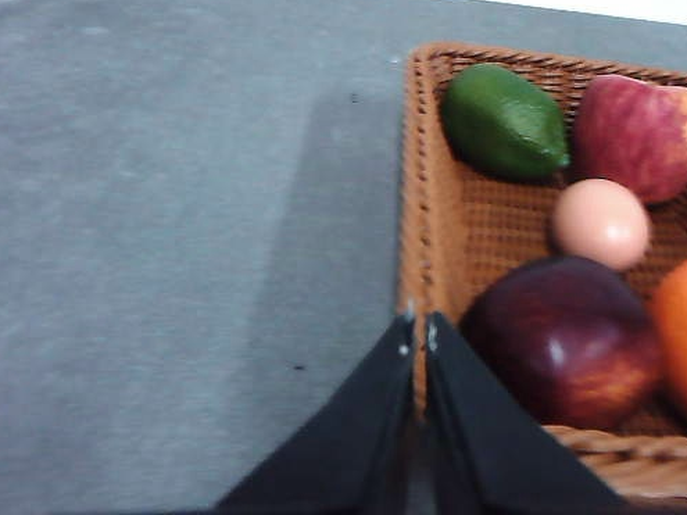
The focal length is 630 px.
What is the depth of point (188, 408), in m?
0.234
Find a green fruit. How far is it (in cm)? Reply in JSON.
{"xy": [505, 121], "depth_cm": 34.8}
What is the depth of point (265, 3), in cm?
60.8
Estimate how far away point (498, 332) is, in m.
0.205
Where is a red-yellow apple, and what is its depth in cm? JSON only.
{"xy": [640, 136], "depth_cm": 33.1}
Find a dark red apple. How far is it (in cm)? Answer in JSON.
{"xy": [568, 340], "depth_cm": 19.7}
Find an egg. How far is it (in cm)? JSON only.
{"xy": [601, 225], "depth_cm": 28.9}
